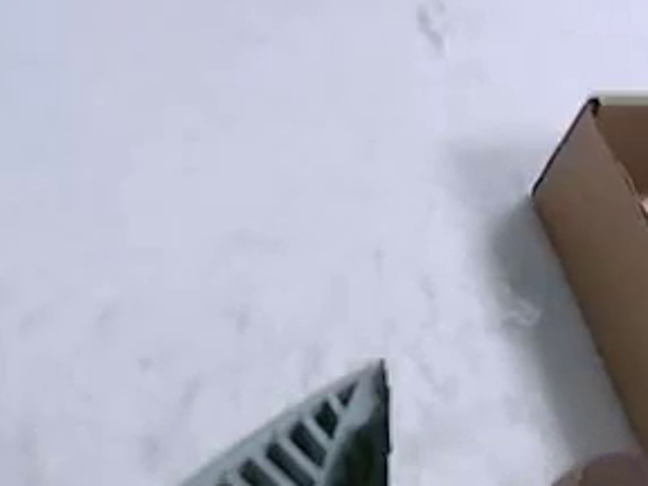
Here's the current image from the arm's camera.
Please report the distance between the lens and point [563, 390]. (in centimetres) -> 36.4 cm
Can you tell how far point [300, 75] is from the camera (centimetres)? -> 43.0 cm
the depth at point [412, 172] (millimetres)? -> 409 mm
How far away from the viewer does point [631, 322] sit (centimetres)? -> 35.6 cm
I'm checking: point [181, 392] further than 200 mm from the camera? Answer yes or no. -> Yes
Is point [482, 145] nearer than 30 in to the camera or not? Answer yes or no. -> Yes
